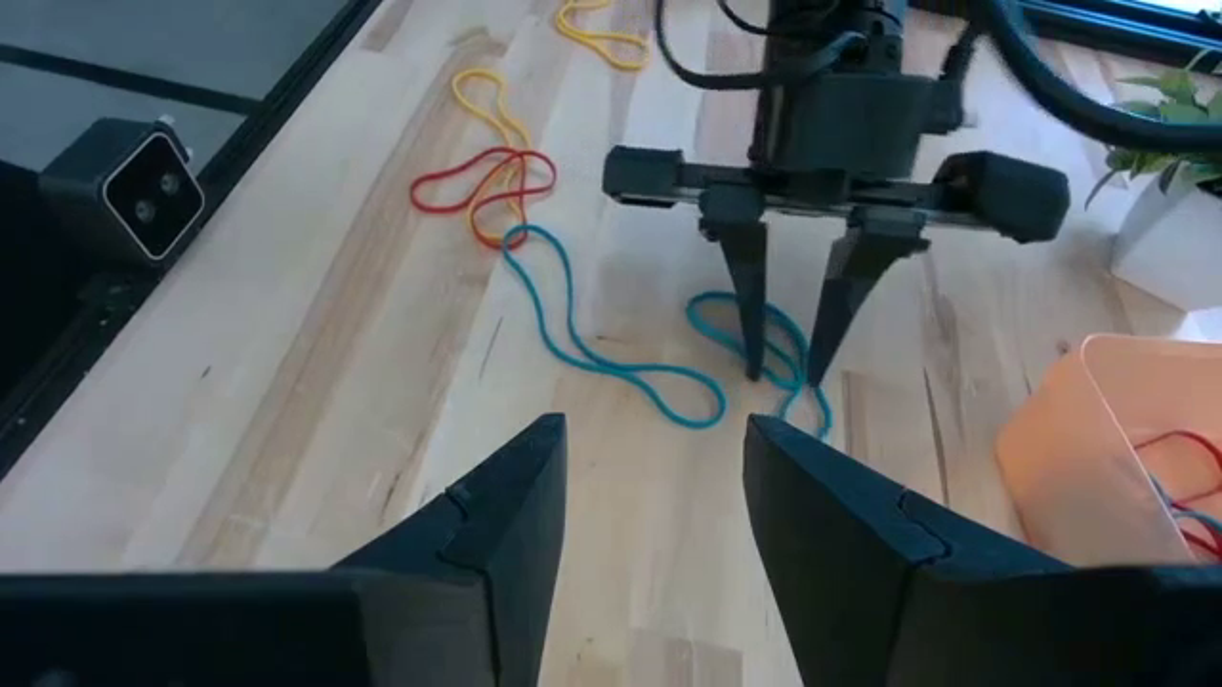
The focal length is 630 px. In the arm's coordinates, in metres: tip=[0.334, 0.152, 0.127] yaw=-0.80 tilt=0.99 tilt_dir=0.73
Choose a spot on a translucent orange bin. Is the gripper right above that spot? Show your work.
Translucent orange bin: at (1131, 390)
Where the gripper would land: (606, 623)
Error right in the image ~ 0.232 m
Error up in the image ~ 0.097 m
Image right, in the arm's axes = (cos(yaw), sin(yaw)) = (cos(-0.80), sin(-0.80)) = (0.697, -0.717)
Image up, in the arm's axes = (-sin(yaw), cos(yaw)) = (0.717, 0.697)
Move = error right * image right + error up * image up = 0.232 * (0.697, -0.717) + 0.097 * (0.717, 0.697) = (0.231, -0.099) m
Goal = tip + move = (0.334, 0.152) + (0.231, -0.099) = (0.565, 0.053) m
Distance to move = sqrt(0.231**2 + (-0.099)**2) = 0.251 m
Lined up (within 0.02 m)? 0.251 >= 0.02, so no
